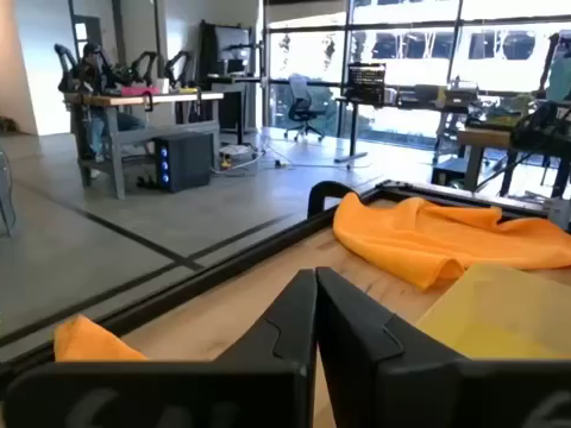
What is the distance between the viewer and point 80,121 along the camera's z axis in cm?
347.5

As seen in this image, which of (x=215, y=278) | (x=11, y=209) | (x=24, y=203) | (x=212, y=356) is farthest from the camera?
(x=24, y=203)

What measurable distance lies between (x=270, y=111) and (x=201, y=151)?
1879mm

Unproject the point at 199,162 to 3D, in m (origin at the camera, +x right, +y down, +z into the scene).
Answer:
(-0.838, -0.501, 3.731)

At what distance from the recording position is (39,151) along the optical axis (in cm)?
502.4

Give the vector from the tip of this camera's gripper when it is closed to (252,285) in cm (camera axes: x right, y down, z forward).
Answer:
(-4.8, 6.8, 36.0)

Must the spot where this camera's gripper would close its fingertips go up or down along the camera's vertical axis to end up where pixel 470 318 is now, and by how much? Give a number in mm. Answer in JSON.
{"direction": "down", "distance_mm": 91}

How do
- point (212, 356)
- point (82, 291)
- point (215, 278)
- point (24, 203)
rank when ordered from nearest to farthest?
point (212, 356) → point (215, 278) → point (82, 291) → point (24, 203)

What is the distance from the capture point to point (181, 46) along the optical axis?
4359 mm

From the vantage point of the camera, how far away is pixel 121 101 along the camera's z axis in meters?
3.063

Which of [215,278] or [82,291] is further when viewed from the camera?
[82,291]

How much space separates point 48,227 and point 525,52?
179.39 inches

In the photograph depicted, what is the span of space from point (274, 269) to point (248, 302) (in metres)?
0.084

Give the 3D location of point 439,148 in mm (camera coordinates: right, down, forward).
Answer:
(1708, -732, 4310)

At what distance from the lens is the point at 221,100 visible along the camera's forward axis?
444.7 centimetres

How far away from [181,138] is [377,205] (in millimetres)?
3028

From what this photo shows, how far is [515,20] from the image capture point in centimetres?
382.1

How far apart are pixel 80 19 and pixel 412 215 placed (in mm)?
5492

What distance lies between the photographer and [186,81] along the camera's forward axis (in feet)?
13.388

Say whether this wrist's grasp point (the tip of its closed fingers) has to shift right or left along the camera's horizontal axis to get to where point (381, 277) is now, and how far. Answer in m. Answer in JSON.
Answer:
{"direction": "right", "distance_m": 0.115}

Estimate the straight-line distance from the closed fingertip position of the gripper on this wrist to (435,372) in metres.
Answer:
0.068

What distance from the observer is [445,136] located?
431.7cm

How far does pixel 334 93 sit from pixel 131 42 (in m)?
2.545

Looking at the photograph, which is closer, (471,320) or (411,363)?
(411,363)

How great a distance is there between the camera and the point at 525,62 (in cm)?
384.9

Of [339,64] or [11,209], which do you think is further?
[339,64]

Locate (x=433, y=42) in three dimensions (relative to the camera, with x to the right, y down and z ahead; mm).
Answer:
(1604, -1863, 4205)
